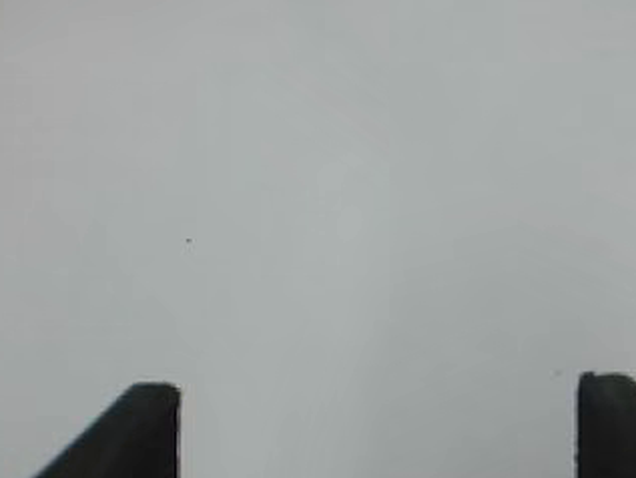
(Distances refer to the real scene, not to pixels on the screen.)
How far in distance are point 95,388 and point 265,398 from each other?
6.2cm

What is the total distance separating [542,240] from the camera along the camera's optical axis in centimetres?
40.6

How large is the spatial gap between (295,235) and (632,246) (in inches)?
5.54

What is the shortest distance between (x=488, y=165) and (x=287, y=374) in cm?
13.5

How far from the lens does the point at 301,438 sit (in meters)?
0.356

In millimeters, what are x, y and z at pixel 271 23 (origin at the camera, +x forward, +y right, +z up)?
(488, -22, 106)

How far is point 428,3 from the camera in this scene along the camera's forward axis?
19.52 inches

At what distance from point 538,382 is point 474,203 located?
0.289 ft

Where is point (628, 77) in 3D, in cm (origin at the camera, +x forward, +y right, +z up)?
(46.2, 14.8, 7.7)

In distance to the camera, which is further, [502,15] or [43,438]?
[502,15]

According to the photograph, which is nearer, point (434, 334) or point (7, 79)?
point (434, 334)

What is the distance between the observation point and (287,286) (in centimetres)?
39.5

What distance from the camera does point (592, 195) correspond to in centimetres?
42.0

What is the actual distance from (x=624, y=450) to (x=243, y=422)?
0.898 feet

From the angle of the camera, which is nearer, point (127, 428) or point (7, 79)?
point (127, 428)

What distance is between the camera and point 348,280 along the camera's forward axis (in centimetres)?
39.6

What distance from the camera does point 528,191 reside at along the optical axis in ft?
1.383

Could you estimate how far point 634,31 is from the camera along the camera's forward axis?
48.1 centimetres

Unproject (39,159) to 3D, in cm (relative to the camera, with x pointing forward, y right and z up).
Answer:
(43.7, -11.9, 3.4)

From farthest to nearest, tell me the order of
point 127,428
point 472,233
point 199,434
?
point 472,233 → point 199,434 → point 127,428

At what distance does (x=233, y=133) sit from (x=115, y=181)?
56 millimetres

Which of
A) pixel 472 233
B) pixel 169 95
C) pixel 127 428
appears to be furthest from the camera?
pixel 169 95

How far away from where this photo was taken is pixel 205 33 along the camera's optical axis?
1.585ft
